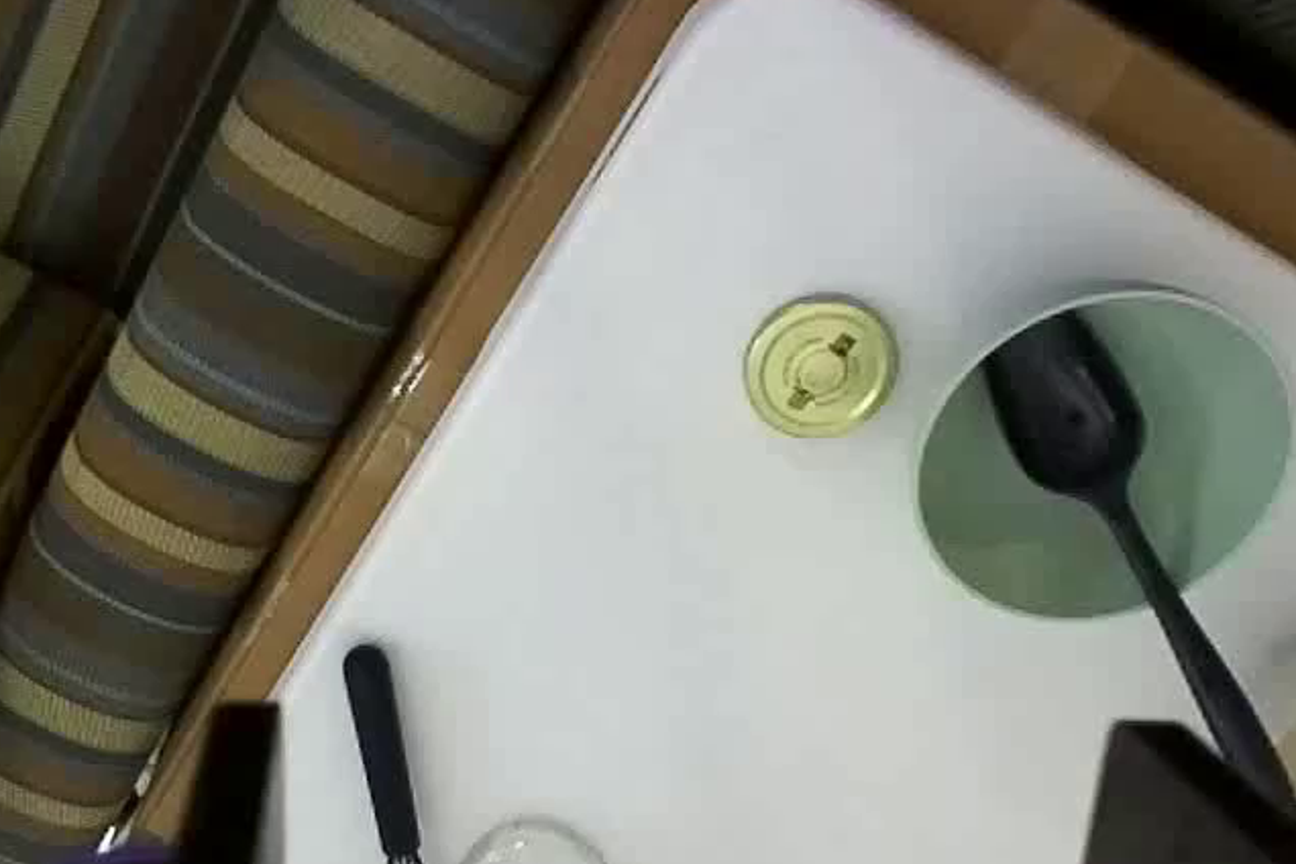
- From the camera's point of view, which is nearer: the black-handled whisk @ (x=386, y=750) or the gold lid @ (x=822, y=367)?
- the gold lid
- Give me the range from the camera to the blue bowl @ (x=1229, y=410). I need it in millimetres.
- 639 mm
- 50 mm of clearance, enough for the gold lid @ (x=822, y=367)? Write 1 for yes and 0 for no.
- 0
